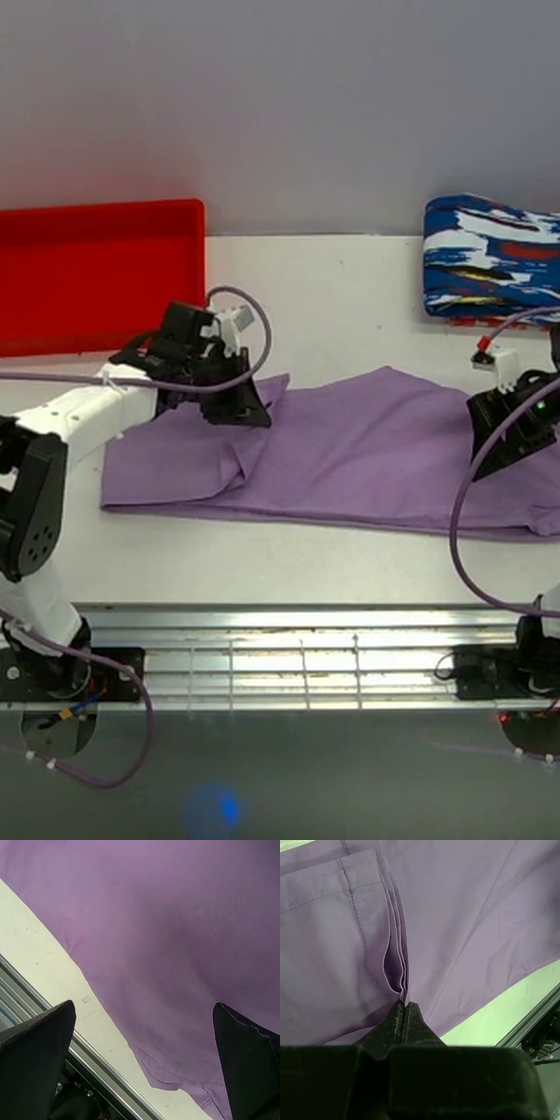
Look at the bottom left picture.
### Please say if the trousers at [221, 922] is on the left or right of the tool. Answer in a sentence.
In this image, the trousers at [221, 922] sit on the gripper's right.

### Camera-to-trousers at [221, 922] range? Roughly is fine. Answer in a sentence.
The estimated depth of the trousers at [221, 922] from the camera is 6 inches.

